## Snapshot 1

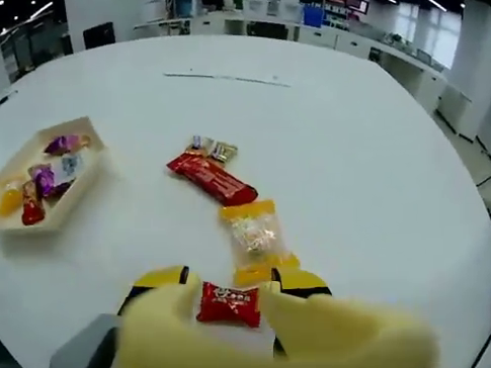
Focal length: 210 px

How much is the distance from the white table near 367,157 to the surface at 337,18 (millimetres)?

Approximately 5450 mm

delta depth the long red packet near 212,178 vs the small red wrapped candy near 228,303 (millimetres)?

Approximately 73 mm

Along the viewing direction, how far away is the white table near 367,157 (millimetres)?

Approximately 266 mm

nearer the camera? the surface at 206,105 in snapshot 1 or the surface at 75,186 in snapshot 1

The surface at 75,186 in snapshot 1

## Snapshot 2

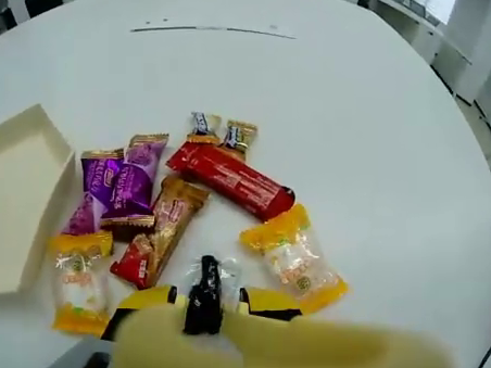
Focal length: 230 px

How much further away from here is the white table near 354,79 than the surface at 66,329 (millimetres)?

Approximately 188 mm

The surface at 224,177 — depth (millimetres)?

Approximately 162 mm

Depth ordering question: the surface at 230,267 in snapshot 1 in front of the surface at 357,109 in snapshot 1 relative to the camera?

Yes

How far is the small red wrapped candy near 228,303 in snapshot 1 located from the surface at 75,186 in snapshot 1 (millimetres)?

Approximately 179 mm

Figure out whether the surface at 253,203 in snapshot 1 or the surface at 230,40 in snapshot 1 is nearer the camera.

The surface at 253,203 in snapshot 1

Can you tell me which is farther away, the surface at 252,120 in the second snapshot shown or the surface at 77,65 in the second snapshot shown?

The surface at 77,65 in the second snapshot shown

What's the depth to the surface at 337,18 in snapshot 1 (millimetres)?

Approximately 3566 mm

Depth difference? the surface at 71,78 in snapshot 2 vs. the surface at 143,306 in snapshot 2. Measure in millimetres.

Approximately 159 mm

